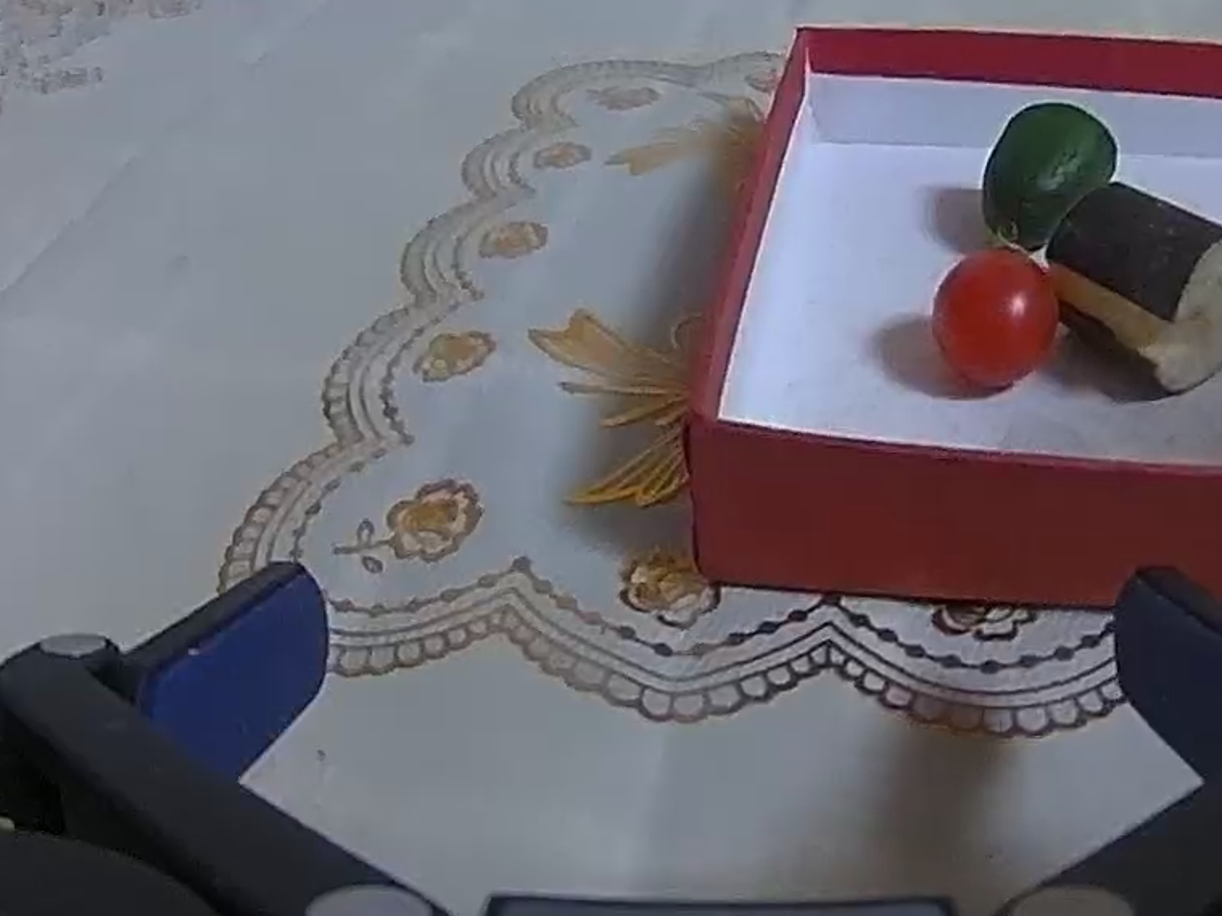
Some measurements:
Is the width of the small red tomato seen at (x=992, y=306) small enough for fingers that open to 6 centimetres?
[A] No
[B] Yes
[B] Yes
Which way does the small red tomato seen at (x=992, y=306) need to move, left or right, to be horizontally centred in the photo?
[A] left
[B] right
[A] left
